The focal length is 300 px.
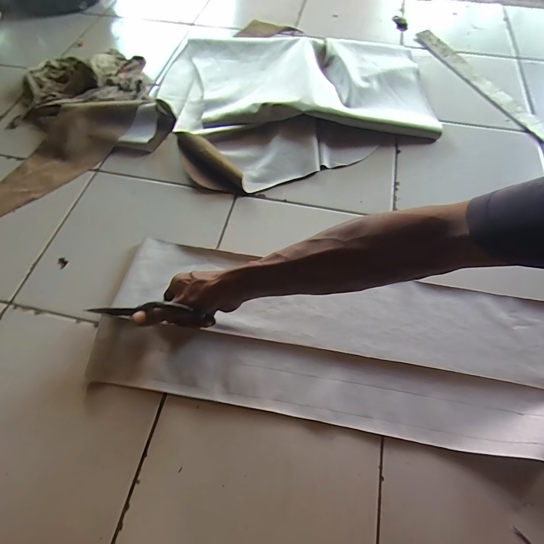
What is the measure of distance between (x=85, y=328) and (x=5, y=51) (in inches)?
36.09

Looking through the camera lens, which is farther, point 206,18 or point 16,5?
point 206,18

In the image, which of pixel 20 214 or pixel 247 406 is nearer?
pixel 247 406

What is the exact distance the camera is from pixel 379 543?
0.35 m

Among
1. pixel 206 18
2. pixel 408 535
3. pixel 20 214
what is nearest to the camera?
pixel 408 535

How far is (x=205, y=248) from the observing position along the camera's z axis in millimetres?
525

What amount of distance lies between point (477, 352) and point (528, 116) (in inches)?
21.95

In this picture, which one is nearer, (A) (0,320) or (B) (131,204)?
(A) (0,320)

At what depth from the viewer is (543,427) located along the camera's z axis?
38.4 centimetres

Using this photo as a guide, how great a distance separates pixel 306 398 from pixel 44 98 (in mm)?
834

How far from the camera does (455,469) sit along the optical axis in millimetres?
376

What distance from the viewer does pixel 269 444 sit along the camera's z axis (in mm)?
396

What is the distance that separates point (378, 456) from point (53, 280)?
563mm

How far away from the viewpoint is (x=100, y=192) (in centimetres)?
58.4

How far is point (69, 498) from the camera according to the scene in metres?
0.37

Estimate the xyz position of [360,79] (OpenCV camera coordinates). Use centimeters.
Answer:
(20.4, -44.4, 69.4)

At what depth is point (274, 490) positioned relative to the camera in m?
0.38

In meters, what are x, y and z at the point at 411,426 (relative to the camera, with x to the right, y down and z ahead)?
(0.185, 0.205, 0.398)

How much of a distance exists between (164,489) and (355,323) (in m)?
0.34

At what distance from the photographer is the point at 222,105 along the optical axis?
69.7 cm

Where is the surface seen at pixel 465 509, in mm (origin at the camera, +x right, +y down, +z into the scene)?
(233, 285, 361)

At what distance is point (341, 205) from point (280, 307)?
0.23 m

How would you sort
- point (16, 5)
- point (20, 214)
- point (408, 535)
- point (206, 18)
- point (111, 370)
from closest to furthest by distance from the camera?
point (408, 535), point (111, 370), point (20, 214), point (16, 5), point (206, 18)
